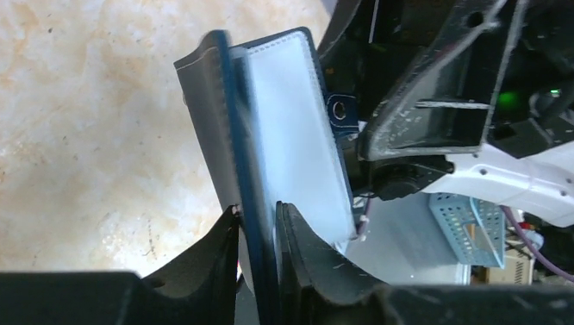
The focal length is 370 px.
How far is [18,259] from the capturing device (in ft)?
0.72

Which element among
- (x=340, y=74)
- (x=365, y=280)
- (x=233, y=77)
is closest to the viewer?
(x=365, y=280)

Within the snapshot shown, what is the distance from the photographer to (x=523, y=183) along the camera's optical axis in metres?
0.42

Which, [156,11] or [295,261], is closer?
[295,261]

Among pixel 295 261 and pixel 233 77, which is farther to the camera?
pixel 233 77

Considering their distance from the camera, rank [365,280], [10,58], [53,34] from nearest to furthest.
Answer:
[365,280] → [10,58] → [53,34]

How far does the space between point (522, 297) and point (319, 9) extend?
61.4cm

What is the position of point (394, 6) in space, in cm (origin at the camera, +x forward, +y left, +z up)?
(21.0, -5.9, 8.6)

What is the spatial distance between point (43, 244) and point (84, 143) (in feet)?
0.25

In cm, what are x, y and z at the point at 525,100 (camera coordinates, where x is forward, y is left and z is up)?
(28.2, -17.3, 4.5)

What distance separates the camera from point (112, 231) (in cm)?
26.8

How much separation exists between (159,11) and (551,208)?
1.552 ft

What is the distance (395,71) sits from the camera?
18.9 centimetres

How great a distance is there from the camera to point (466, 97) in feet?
0.65

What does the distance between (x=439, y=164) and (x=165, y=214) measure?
0.28 m

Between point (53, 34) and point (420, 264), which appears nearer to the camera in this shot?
point (53, 34)

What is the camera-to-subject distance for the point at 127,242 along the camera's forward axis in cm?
27.6

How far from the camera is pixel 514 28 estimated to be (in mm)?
182

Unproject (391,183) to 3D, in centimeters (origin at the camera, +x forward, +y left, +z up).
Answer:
(40.9, -11.2, -2.2)

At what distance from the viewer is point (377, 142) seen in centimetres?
17.1

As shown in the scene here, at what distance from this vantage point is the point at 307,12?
0.56m

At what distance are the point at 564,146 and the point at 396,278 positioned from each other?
339 millimetres

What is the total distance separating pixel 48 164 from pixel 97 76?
0.08m
